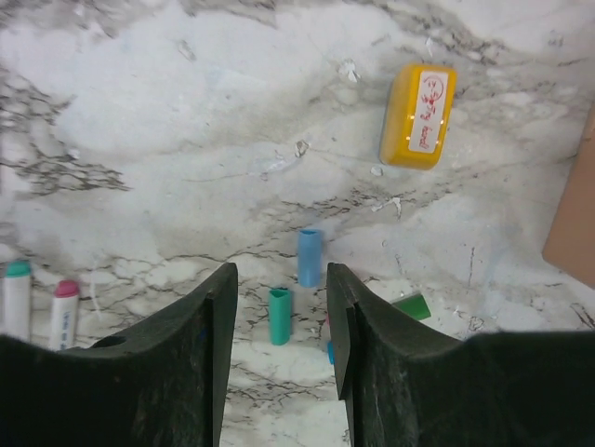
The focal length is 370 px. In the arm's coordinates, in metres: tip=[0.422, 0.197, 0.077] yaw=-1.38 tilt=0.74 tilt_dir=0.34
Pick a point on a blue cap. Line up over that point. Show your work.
Blue cap: pixel (309, 258)
Spot straight below the gripper: (297, 244)
Error right in the picture ≈ 0.007 m
Error up in the picture ≈ -0.007 m
Picture right, in the arm's axes = (cos(yaw), sin(yaw)) = (cos(-1.38), sin(-1.38)) = (0.190, -0.982)
Picture up, in the arm's axes = (-sin(yaw), cos(yaw)) = (0.982, 0.190)
Move = error right × picture right + error up × picture up = 0.007 × (0.190, -0.982) + (-0.007) × (0.982, 0.190) = (-0.006, -0.008) m
Goal = tip + move = (0.422, 0.197) + (-0.006, -0.008) = (0.416, 0.189) m
Length of the move = √((-0.006)² + (-0.008)²) = 0.010 m
Lined up before the move (within 0.02 m)? 0.010 < 0.02, so yes
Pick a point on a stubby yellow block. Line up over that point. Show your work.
Stubby yellow block: pixel (418, 115)
Spot straight below the gripper: (297, 244)
Error right in the picture ≈ 0.051 m
Error up in the picture ≈ 0.060 m
Picture right, in the arm's axes = (cos(yaw), sin(yaw)) = (cos(-1.38), sin(-1.38)) = (0.190, -0.982)
Picture up, in the arm's axes = (-sin(yaw), cos(yaw)) = (0.982, 0.190)
Move = error right × picture right + error up × picture up = 0.051 × (0.190, -0.982) + 0.060 × (0.982, 0.190) = (0.069, -0.039) m
Goal = tip + move = (0.422, 0.197) + (0.069, -0.039) = (0.491, 0.158) m
Length of the move = √(0.069² + (-0.039)²) = 0.079 m
Lined up before the move (within 0.02 m)? 0.079 ≥ 0.02, so no
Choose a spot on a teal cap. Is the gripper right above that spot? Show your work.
Teal cap: pixel (280, 316)
Spot straight below the gripper: (297, 244)
Error right in the picture ≈ -0.010 m
Error up in the picture ≈ -0.041 m
Picture right, in the arm's axes = (cos(yaw), sin(yaw)) = (cos(-1.38), sin(-1.38)) = (0.190, -0.982)
Picture up, in the arm's axes = (-sin(yaw), cos(yaw)) = (0.982, 0.190)
Move = error right × picture right + error up × picture up = -0.010 × (0.190, -0.982) + (-0.041) × (0.982, 0.190) = (-0.042, 0.002) m
Goal = tip + move = (0.422, 0.197) + (-0.042, 0.002) = (0.380, 0.199) m
Length of the move = √((-0.042)² + 0.002²) = 0.042 m
Lined up (within 0.02 m)? 0.042 ≥ 0.02, so no
